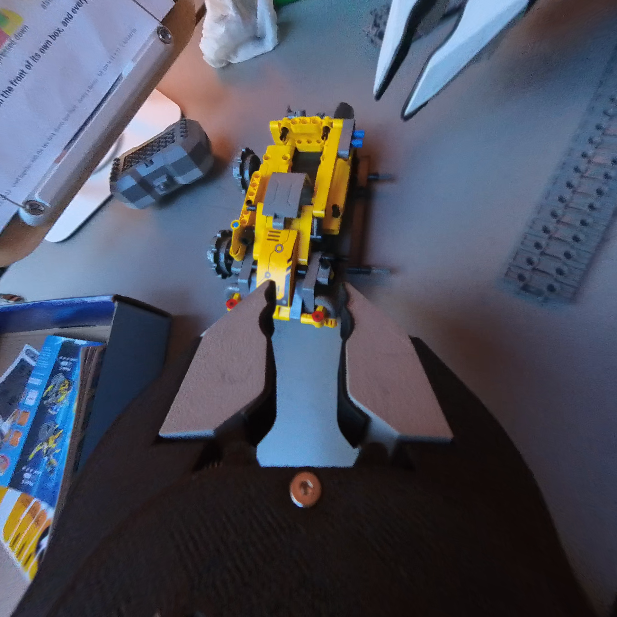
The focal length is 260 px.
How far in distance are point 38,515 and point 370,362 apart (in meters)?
0.308

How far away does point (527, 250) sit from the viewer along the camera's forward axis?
16.8 centimetres

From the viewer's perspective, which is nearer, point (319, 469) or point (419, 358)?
point (319, 469)

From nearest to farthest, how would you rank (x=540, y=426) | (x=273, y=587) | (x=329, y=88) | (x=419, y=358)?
(x=273, y=587) < (x=419, y=358) < (x=540, y=426) < (x=329, y=88)

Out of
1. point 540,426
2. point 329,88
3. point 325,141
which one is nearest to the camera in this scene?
point 540,426

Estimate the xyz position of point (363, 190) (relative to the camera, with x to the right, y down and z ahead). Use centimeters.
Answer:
(4.5, -9.7, 21.2)

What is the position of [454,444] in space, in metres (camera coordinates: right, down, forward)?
(0.034, 0.032, 0.061)

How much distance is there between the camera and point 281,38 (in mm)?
305

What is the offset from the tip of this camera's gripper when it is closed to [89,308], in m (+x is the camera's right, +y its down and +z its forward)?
(-0.173, 0.015, 0.052)

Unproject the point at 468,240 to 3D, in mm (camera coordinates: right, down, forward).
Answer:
(115, -49, 186)

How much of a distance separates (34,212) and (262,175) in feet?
0.624

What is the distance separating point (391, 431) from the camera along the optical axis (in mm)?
64

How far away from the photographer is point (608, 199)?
164 millimetres

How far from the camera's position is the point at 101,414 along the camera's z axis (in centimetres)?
16.8

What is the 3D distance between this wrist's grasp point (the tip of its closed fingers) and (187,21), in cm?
31.0

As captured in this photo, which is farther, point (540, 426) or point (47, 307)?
point (47, 307)

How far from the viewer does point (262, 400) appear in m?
0.071

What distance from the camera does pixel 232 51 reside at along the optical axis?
30.8cm

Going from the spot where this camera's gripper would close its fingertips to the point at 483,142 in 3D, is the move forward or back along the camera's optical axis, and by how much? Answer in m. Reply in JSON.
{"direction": "forward", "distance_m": 0.050}

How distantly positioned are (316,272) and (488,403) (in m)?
0.133

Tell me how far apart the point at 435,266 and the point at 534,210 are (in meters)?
0.076

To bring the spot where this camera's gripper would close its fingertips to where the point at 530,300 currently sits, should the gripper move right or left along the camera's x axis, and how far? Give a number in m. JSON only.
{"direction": "right", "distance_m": 0.142}

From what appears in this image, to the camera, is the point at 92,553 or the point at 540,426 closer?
the point at 92,553

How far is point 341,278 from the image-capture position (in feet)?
0.665

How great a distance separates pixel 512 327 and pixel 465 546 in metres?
0.162

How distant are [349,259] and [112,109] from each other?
0.794 ft

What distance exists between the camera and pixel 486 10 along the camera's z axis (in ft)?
0.416
